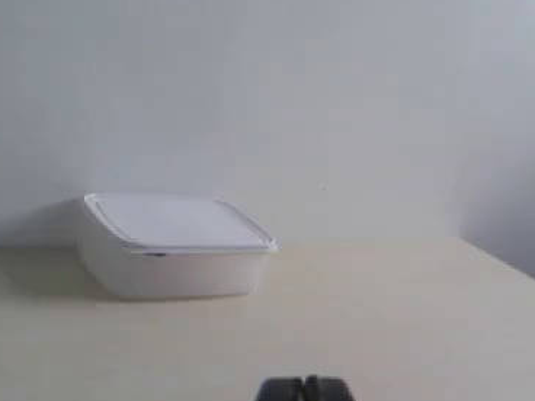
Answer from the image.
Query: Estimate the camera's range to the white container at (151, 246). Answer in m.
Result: 0.661 meters
